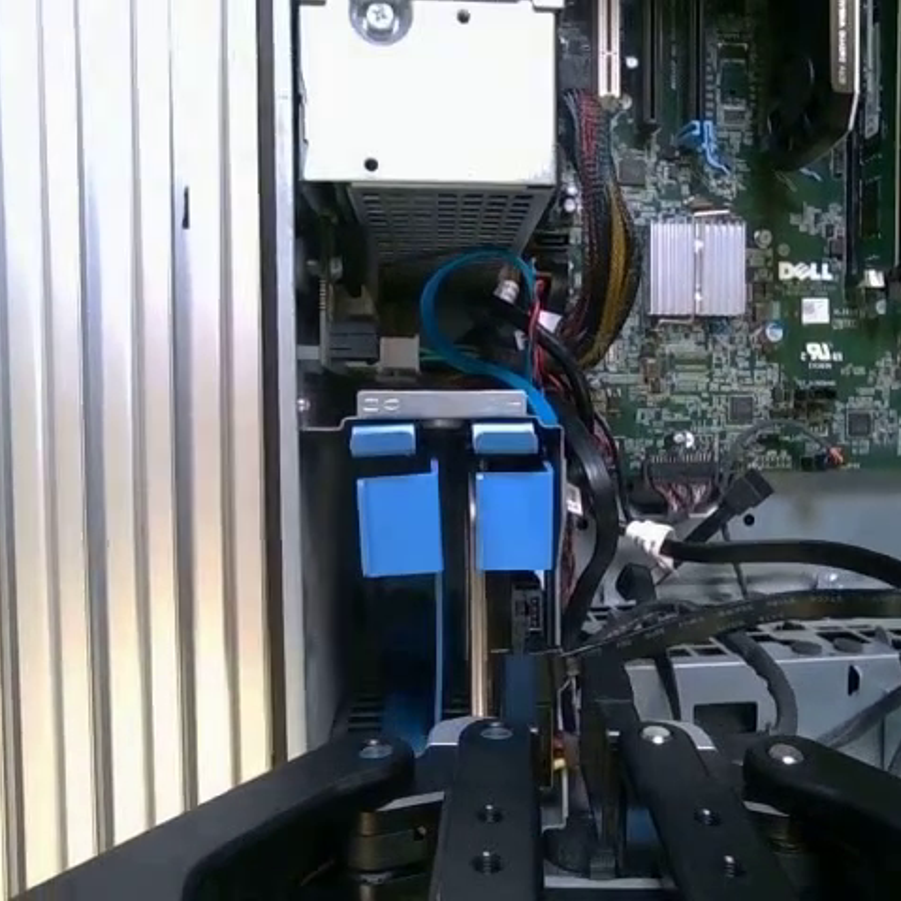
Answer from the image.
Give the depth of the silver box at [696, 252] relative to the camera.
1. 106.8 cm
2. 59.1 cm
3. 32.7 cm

3

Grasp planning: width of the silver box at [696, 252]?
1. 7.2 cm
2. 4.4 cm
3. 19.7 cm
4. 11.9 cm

2

